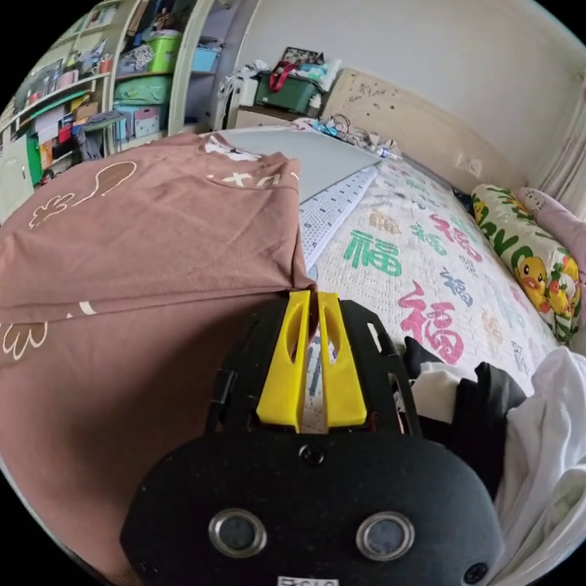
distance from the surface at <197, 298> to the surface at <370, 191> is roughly 20.8 inches
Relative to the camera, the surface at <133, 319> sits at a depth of 5.4 inches.
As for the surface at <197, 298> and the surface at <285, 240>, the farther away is the surface at <285, 240>.
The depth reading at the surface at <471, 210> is 37.7 inches.
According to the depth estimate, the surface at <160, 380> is 4.8 inches from the camera.
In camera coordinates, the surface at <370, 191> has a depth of 19.7 inches.
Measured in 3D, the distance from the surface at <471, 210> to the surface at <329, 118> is 47.7 inches.
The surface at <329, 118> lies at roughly 47.2 inches from the camera.
